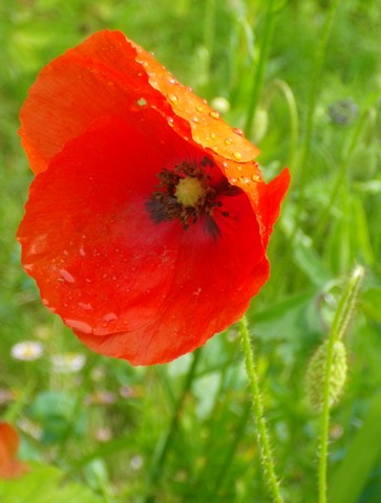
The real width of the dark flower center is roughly 0.020 meters.
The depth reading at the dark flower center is 0.274 meters.
